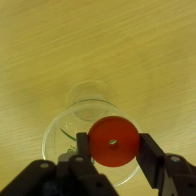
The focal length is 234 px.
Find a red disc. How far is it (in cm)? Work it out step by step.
Position in the image: (118, 153)
Endpoints: (111, 116), (116, 167)
Size in pixels = sqrt((116 - 111)^2 + (167 - 116)^2) = 51 px
Actual size: about 3.6 cm
Distance from the camera = focal length * actual size / size in pixels = 234 * 3.6 / 51 = 16.5 cm
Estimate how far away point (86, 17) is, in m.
0.26
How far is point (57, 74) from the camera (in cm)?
29.6
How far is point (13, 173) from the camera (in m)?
0.37
